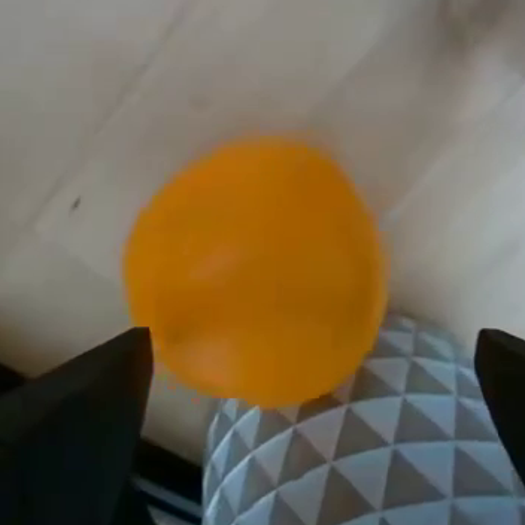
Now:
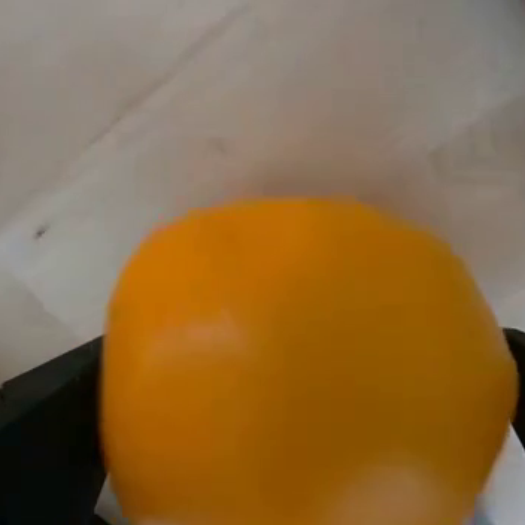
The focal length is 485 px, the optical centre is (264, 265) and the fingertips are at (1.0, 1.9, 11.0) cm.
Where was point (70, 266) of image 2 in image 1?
[103, 226]
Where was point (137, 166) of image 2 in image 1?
[141, 131]
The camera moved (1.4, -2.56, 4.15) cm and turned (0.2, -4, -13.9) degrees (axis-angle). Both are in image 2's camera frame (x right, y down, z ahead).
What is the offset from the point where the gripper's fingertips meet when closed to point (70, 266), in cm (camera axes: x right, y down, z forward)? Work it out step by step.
In image 1: (103, 226)
Lens distortion: small
With the camera's turn undone = (103, 226) rotated by (-0.2, 4, 13.9) degrees = (153, 196)
Disparity in x = 153 - 70 = 83 px
Pixels from centre = 153 - 264 = -111 px
Depth = (focal length × move right - pixels from centre × move ahead) / disparity = (485 × 1.4 - (-111) × 4.15) / 83 = (679 - (-460.65)) / 83 = 1139.65 / 83 = 13.7 cm
Right of the camera = (x - centre x) × depth / focal length = (70 - 264) × 13.7 / 485 = -5.5 cm
Down from the camera = (y - centre y) × depth / focal length = (266 - 265) × 13.7 / 485 = 0.0 cm
From the fingertips = (right, down, depth) - fingertips = (-5.5, 0.0, 13.7) - (1.0, 1.9, 11.0) = (-6.5, -1.9, 2.7) cm
Between the fingers? no
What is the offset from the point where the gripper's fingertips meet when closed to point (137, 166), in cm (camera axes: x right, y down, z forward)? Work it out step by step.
In image 1: (141, 131)
Lens distortion: small
With the camera's turn undone = (141, 131) rotated by (-0.2, 4, 13.9) degrees = (211, 113)
Disparity in x = 211 - 137 = 74 px
Pixels from centre = 211 - 264 = -53 px
Depth = (focal length × move right - pixels from centre × move ahead) / disparity = (485 × 1.4 - (-53) × 4.15) / 74 = (679 - (-219.95)) / 74 = 898.95 / 74 = 12.1 cm
Right of the camera = (x - centre x) × depth / focal length = (137 - 264) × 12.1 / 485 = -3.2 cm
Down from the camera = (y - centre y) × depth / focal length = (166 - 265) × 12.1 / 485 = -2.5 cm
From the fingertips = (right, down, depth) - fingertips = (-3.2, -2.5, 12.1) - (1.0, 1.9, 11.0) = (-4.2, -4.4, 1.1) cm
Between the fingers? no
